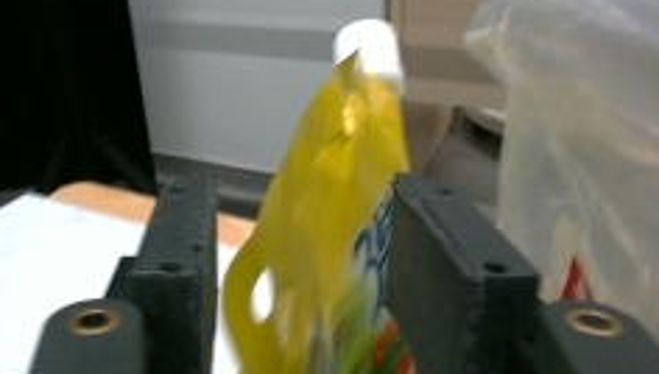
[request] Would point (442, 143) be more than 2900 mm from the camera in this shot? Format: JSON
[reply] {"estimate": false}
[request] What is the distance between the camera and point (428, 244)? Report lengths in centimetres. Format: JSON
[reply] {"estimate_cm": 8.9}
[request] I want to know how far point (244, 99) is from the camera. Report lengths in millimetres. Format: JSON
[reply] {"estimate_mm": 1561}
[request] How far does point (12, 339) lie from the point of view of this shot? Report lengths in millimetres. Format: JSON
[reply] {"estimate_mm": 374}
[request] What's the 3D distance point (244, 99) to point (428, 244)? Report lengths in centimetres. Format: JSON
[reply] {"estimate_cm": 151.0}
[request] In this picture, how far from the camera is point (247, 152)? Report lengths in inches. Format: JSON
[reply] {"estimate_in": 64.5}
